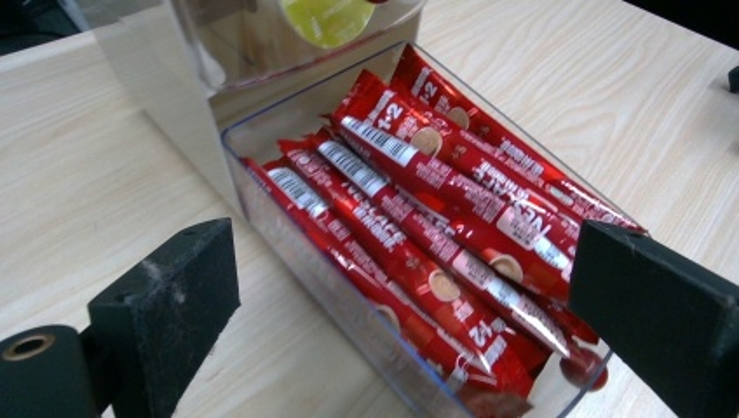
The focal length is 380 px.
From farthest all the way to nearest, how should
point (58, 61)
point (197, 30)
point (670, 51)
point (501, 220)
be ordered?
point (670, 51) → point (58, 61) → point (501, 220) → point (197, 30)

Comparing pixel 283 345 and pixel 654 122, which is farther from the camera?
pixel 654 122

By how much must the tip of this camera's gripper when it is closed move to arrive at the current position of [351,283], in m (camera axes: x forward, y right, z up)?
(0.029, -0.017, -0.020)

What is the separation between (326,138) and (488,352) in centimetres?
11.6

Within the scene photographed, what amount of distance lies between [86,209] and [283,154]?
0.444 ft

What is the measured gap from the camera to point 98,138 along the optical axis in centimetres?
25.7

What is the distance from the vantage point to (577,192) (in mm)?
177

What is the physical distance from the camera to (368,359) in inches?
7.39

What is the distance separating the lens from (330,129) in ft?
0.62

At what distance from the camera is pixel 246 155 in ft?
0.57

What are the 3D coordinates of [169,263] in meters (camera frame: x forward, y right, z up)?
(0.070, -0.037, -0.010)

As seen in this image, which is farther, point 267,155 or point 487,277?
point 267,155

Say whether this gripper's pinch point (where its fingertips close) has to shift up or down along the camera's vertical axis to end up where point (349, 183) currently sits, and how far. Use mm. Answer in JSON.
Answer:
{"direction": "up", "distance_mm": 19}

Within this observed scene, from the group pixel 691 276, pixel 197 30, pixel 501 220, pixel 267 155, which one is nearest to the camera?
pixel 691 276

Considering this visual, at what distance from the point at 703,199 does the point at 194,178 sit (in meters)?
0.36

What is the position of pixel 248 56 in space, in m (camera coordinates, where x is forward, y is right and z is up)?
(0.138, -0.044, 0.056)

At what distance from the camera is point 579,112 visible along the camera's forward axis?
1.041 ft

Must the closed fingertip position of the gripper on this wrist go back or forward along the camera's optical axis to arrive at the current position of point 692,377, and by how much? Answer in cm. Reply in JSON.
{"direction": "back", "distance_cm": 5.0}

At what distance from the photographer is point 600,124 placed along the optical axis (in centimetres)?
31.1

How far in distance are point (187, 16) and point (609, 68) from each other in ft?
1.27

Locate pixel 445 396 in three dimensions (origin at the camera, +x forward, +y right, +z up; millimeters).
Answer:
(127, 25, -63)

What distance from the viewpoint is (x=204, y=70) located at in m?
0.13

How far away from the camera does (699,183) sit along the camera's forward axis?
0.922 feet

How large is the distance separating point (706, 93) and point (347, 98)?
36.9 centimetres

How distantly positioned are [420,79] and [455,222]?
0.293ft

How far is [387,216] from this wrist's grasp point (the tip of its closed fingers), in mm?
52
